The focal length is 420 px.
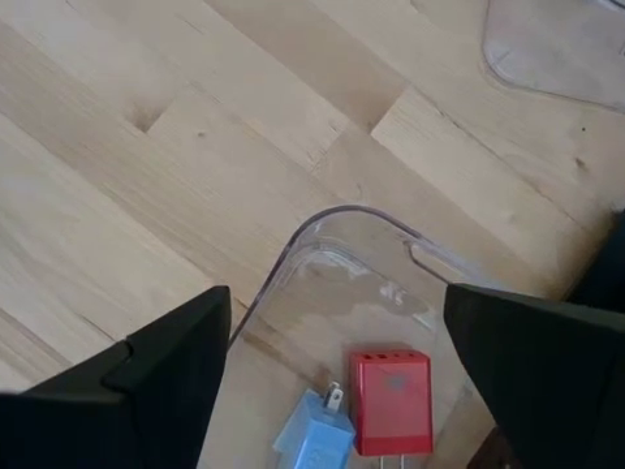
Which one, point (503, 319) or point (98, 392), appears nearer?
point (98, 392)

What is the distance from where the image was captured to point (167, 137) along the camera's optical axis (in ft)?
0.906

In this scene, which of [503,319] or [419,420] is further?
[419,420]

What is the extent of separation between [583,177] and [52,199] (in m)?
0.366

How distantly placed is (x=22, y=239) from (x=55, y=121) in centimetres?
7.8

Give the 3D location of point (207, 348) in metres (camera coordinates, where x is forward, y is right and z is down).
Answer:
(0.088, -0.022, 0.024)

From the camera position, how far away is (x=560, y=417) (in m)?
0.068

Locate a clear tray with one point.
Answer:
(339, 279)

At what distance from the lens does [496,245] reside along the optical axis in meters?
0.297

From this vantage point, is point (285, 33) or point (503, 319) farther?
point (285, 33)

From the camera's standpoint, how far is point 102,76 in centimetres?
27.3

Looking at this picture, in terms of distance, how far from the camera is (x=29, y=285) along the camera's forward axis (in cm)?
26.2

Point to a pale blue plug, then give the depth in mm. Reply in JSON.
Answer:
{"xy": [309, 427], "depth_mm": 226}

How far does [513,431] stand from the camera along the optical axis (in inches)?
3.21

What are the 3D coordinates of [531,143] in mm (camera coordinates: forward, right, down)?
(304, 157, -65)

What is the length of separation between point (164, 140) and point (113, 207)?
5.5 cm

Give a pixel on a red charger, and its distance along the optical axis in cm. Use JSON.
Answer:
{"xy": [393, 403], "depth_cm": 25.6}

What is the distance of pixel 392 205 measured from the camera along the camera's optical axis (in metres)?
0.290

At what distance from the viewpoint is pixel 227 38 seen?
0.284 meters

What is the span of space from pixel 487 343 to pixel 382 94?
0.782ft
